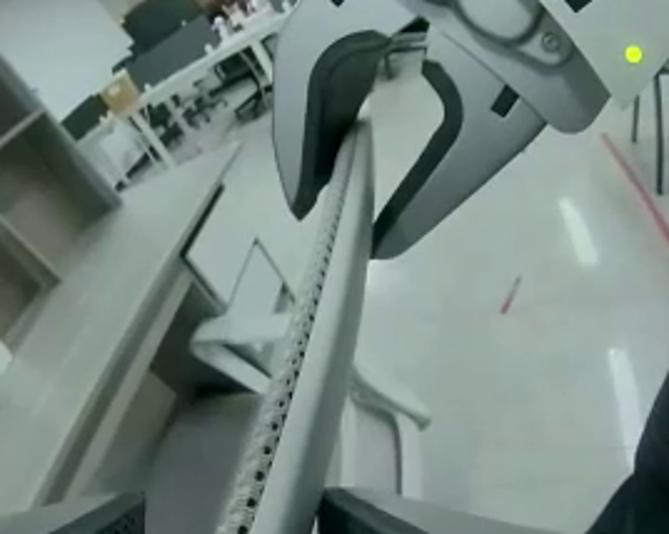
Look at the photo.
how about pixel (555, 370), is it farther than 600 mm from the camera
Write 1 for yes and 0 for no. 1
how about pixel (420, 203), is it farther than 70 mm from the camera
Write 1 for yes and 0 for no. 1
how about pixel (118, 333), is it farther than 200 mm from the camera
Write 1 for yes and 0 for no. 1
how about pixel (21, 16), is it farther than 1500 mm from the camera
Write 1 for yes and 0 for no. 1
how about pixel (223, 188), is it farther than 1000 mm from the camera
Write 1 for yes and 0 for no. 0
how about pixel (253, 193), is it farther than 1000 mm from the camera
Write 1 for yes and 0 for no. 1
